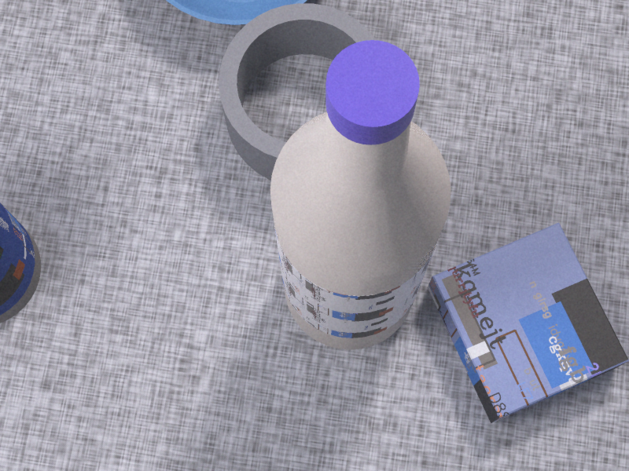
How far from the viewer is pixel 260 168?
0.65 m

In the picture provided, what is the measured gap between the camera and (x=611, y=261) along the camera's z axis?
0.65 meters

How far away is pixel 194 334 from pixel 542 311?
197 millimetres

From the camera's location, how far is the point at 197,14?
655mm

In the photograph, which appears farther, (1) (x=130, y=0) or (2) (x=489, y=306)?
(1) (x=130, y=0)

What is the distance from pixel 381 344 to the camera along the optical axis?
63.8cm

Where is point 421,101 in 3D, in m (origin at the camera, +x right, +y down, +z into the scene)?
(0.065, -0.082, 0.677)

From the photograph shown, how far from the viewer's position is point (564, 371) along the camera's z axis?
23.71 inches

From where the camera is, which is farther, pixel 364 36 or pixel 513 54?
pixel 513 54

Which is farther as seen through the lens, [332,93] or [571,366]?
[571,366]

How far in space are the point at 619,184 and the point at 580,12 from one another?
113 mm

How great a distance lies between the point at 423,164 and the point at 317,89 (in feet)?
0.84

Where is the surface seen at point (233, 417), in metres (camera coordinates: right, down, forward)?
(-0.046, 0.103, 0.628)

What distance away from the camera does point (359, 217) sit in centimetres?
42.7

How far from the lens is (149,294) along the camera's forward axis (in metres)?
0.65

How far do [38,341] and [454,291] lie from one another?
239 millimetres

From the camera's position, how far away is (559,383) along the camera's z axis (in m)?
0.60

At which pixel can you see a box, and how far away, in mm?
(526,322), 609 mm
